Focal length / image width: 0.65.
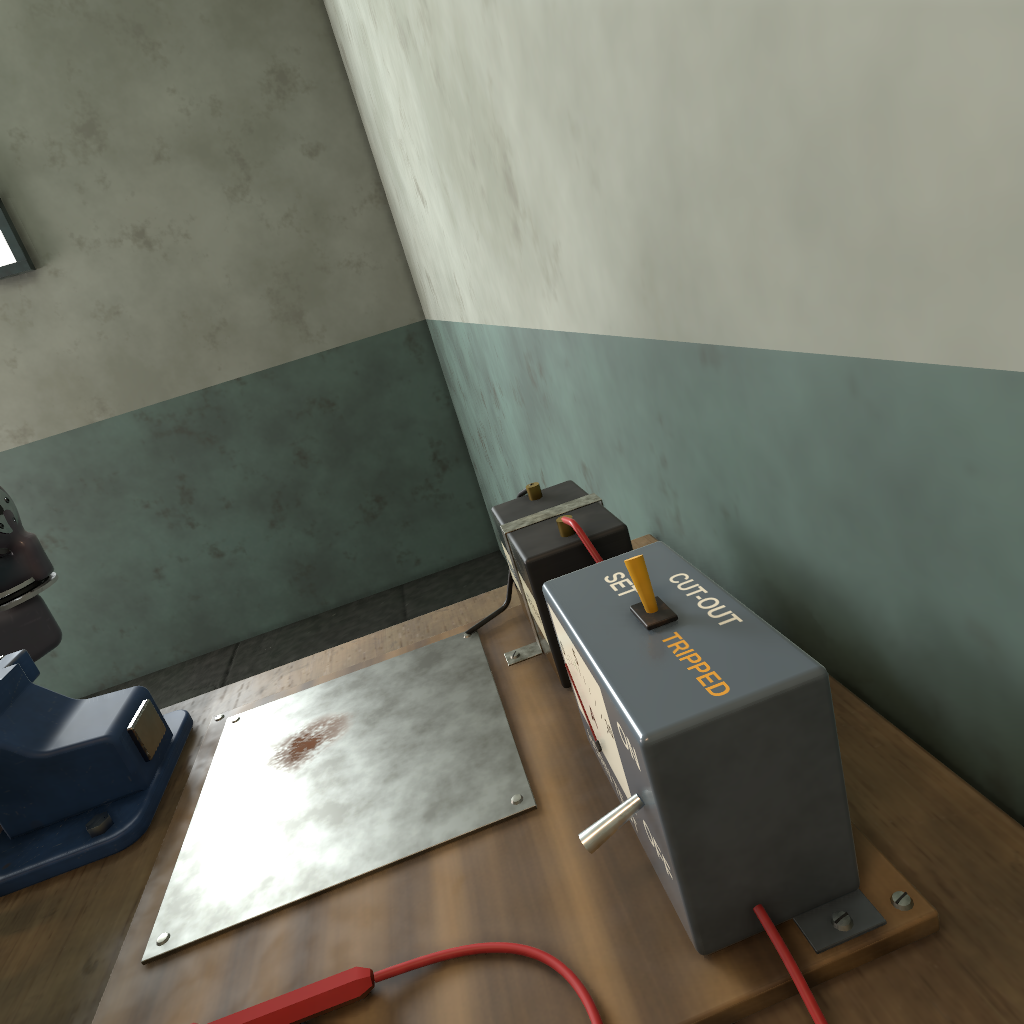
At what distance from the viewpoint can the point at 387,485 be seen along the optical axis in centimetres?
299.8

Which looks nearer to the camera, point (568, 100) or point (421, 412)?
point (568, 100)

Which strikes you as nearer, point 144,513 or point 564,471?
point 564,471

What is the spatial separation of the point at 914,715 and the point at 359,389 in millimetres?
2707

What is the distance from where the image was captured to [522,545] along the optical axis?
1.598 ft

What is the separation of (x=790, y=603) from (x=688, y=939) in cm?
25.0

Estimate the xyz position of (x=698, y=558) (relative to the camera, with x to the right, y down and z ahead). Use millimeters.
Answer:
(175, 44, 630)

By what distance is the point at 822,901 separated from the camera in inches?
11.56

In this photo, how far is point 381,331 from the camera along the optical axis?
110.71 inches

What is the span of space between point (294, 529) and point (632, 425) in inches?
99.81

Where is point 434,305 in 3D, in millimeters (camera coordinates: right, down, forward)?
(-263, -700, 2273)

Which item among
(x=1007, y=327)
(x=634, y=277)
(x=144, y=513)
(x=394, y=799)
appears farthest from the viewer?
(x=144, y=513)

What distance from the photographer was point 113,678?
2994 mm

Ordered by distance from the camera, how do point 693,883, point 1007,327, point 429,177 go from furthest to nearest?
point 429,177, point 693,883, point 1007,327

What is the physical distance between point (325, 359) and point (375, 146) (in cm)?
83.2

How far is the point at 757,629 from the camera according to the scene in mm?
295

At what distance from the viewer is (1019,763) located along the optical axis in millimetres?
311

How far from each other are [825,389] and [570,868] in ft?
0.941

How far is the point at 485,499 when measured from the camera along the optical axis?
301.0 centimetres

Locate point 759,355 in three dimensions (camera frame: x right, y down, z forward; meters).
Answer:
(0.151, -0.095, 0.409)

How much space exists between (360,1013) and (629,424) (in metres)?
0.536

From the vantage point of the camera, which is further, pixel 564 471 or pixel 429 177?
pixel 429 177

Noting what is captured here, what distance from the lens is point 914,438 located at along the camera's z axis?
30.6cm
